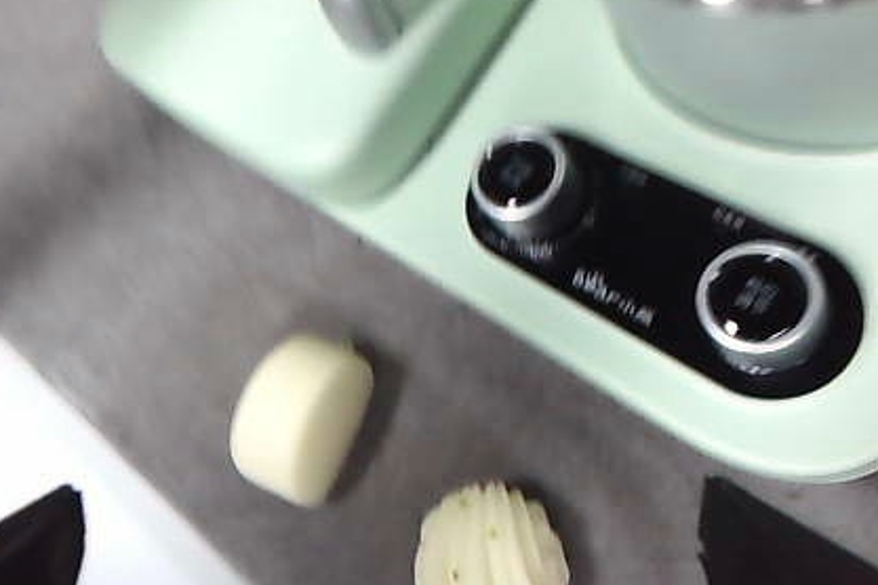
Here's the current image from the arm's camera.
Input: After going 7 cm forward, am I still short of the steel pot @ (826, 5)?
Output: yes
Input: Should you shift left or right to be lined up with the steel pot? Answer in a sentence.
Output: With the gripper as reference, the steel pot sits to the right.
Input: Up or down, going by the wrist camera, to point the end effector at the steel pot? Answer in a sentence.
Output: To point right at the steel pot, the image-frame shift for the gripper is up.
